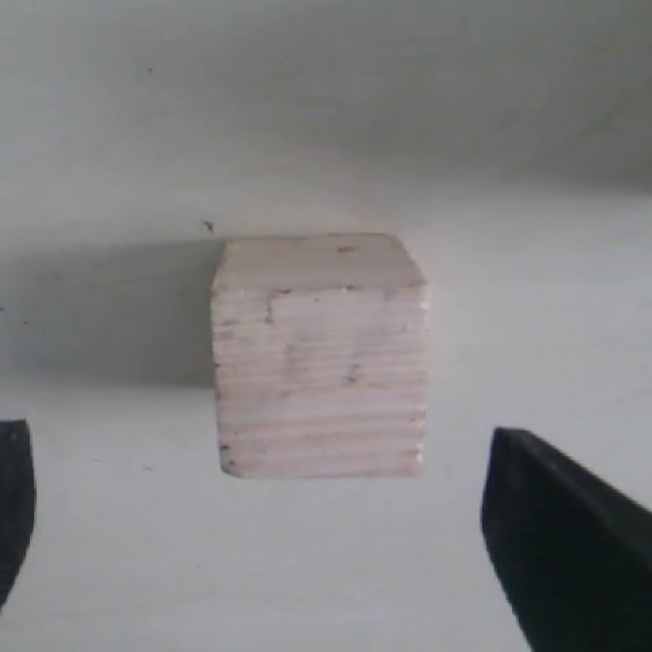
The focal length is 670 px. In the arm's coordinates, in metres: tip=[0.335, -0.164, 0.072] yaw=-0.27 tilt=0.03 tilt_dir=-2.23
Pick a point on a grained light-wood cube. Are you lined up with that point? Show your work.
Grained light-wood cube: pixel (321, 315)
Going straight down, the gripper lands at: (268, 373)
Error right in the picture ≈ 0.012 m
Error up in the picture ≈ 0.015 m
Picture right, in the arm's axes = (cos(yaw), sin(yaw)) = (cos(-0.27), sin(-0.27)) = (0.964, -0.267)
Picture up, in the arm's axes = (-sin(yaw), cos(yaw)) = (0.267, 0.964)
Move = error right × picture right + error up × picture up = 0.012 × (0.964, -0.267) + 0.015 × (0.267, 0.964) = (0.016, 0.011) m
Target = tip + move = (0.335, -0.164) + (0.016, 0.011) = (0.351, -0.153) m
Distance to move = √(0.016² + 0.011²) = 0.019 m
Lined up (within 0.02 m)? 0.019 < 0.02, so yes
